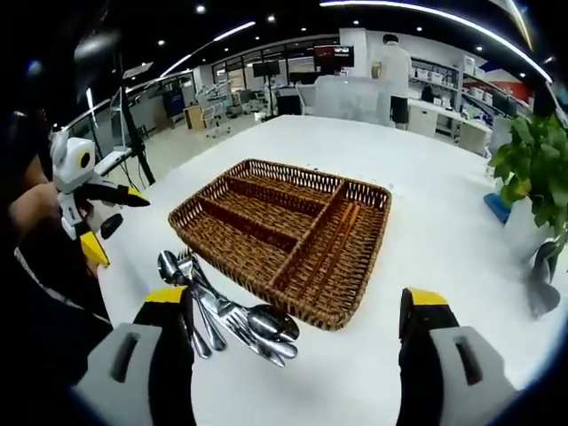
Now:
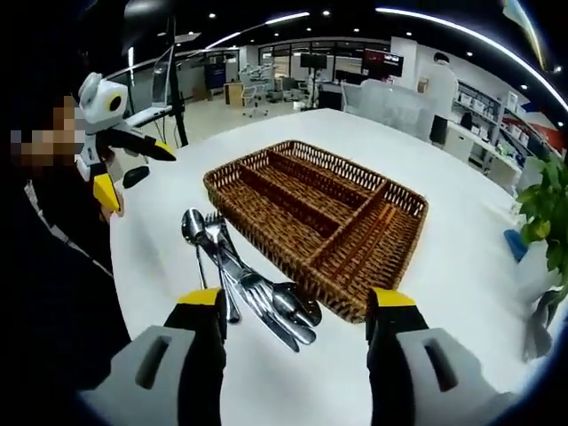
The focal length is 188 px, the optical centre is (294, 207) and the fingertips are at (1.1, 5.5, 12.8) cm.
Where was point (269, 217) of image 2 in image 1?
[234, 244]
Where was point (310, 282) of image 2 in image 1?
[278, 301]
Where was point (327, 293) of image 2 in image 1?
[296, 309]
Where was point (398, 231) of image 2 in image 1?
[364, 228]
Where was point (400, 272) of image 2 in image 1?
[366, 275]
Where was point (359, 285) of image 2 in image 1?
[331, 293]
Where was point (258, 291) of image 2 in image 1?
[234, 317]
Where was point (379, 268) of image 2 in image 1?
[348, 272]
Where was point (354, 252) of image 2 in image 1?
[321, 261]
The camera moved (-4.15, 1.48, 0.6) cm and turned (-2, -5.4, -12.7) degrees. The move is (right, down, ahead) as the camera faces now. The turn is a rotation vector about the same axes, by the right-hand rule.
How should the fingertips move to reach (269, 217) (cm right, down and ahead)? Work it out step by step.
Same point in image 1: (234, 244)
Lens distortion: too large to triangulate
Depth: about 31.1 cm
Right of the camera: about -4.2 cm
Down from the camera: about 1.8 cm
Offset = (right, down, depth) - fingertips = (-4.2, 1.8, 31.1) - (1.1, 5.5, 12.8) = (-5.3, -3.7, 18.3) cm
Between the fingers? no
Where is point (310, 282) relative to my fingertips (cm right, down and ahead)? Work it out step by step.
Same point in image 1: (278, 301)
Lens distortion: too large to triangulate
Depth: about 20.6 cm
Right of the camera: about 1.8 cm
Down from the camera: about 8.8 cm
Offset = (right, down, depth) - fingertips = (1.8, 8.8, 20.6) - (1.1, 5.5, 12.8) = (0.7, 3.3, 7.8) cm
Between the fingers? no
